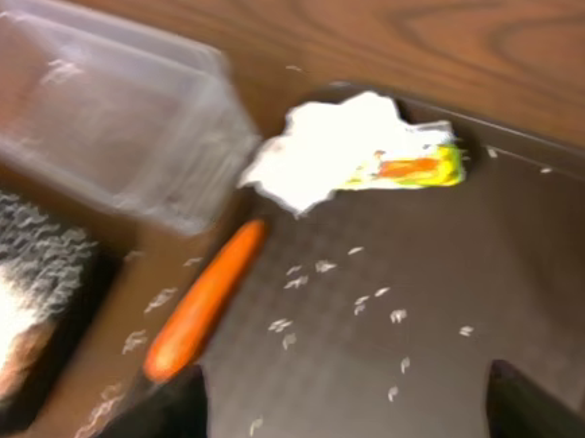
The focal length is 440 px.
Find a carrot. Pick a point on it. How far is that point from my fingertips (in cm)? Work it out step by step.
Where the fingertips would meet: at (345, 399), depth ≈ 9.5 cm
Carrot: at (178, 342), depth ≈ 31.7 cm
Ahead = object depth − fingertip depth = 31.7 − 9.5 = 22.2 cm
Right of the fingertips ≈ -12.2 cm
Down from the fingertips ≈ 4.1 cm
Total distance = √(ahead² + right² + down²) = √(22.2² + (-12.2)² + 4.1²) = 25.7 cm
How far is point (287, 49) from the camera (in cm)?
41.9
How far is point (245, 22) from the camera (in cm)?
44.5
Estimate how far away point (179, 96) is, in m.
0.401
